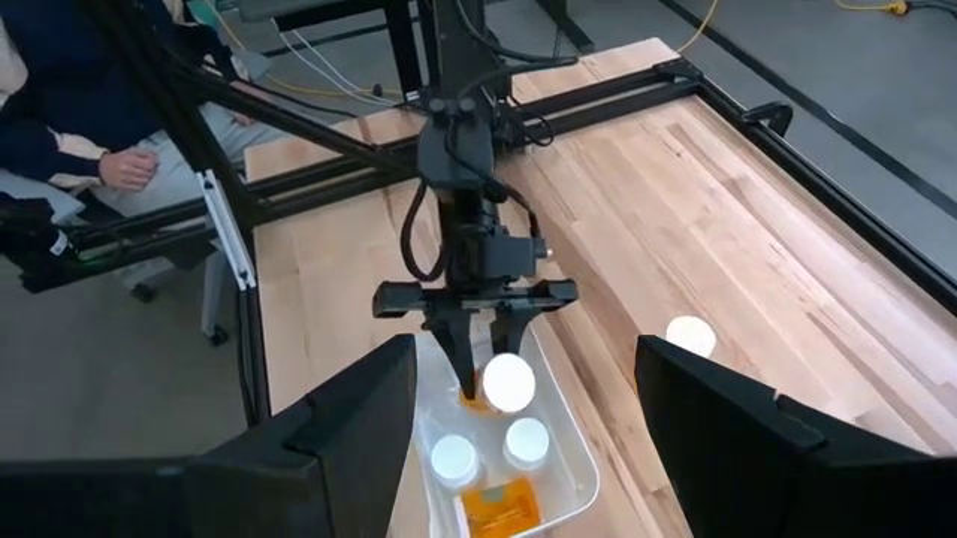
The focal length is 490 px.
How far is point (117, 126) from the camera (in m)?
1.131
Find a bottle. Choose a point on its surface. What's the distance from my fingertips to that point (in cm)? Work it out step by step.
Where the fingertips would meet: pixel (533, 353), depth: about 10.9 cm
Bottle: pixel (527, 447), depth: about 40.3 cm
Forward = object depth - fingertip depth = 40.3 - 10.9 = 29.4 cm
Right of the fingertips: about 2.3 cm
Down from the fingertips: about 12.9 cm
Distance = sqrt(forward^2 + right^2 + down^2) = sqrt(29.4^2 + 2.3^2 + 12.9^2) = 32.2 cm
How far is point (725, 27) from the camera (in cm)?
263.7
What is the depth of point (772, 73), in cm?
233.5
